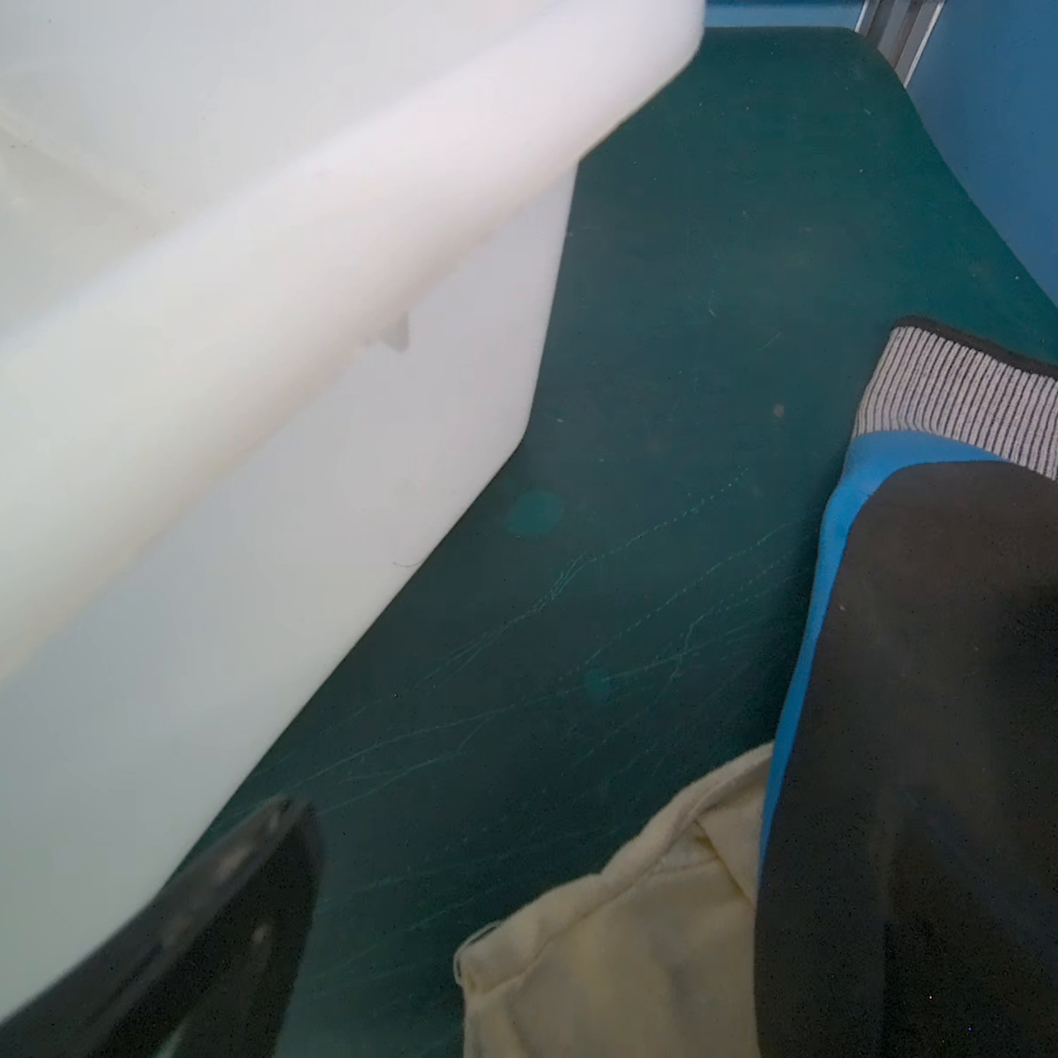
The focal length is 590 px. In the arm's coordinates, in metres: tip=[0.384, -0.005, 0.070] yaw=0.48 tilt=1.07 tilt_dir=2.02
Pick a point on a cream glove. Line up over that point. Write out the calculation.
Cream glove: at (610, 943)
Spot straight below the gripper: (574, 871)
Offset right in the picture ≈ 0.009 m
Offset up in the picture ≈ -0.013 m
Picture right, in the arm's axes = (cos(yaw), sin(yaw)) = (cos(0.48), sin(0.48)) = (0.887, 0.462)
Picture up, in the arm's axes = (-sin(yaw), cos(yaw)) = (-0.462, 0.887)
Move = offset right * picture right + offset up * picture up = 0.009 * (0.887, 0.462) + (-0.013) * (-0.462, 0.887) = (0.014, -0.007) m
Goal = tip + move = (0.384, -0.005) + (0.014, -0.007) = (0.398, -0.012) m
Distance to move = sqrt(0.014^2 + (-0.007)^2) = 0.016 m
Already lined up (within 0.02 m)? 0.016 < 0.02, so yes
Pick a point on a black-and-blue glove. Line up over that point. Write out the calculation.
Black-and-blue glove: at (1024, 641)
Spot straight below the gripper: (574, 871)
Offset right in the picture ≈ 0.116 m
Offset up in the picture ≈ 0.049 m
Picture right, in the arm's axes = (cos(yaw), sin(yaw)) = (cos(0.48), sin(0.48)) = (0.887, 0.462)
Picture up, in the arm's axes = (-sin(yaw), cos(yaw)) = (-0.462, 0.887)
Move = offset right * picture right + offset up * picture up = 0.116 * (0.887, 0.462) + 0.049 * (-0.462, 0.887) = (0.080, 0.097) m
Goal = tip + move = (0.384, -0.005) + (0.080, 0.097) = (0.464, 0.092) m
Distance to move = sqrt(0.080^2 + 0.097^2) = 0.126 m
Already lined up (within 0.02 m)? 0.126 >= 0.02, so no
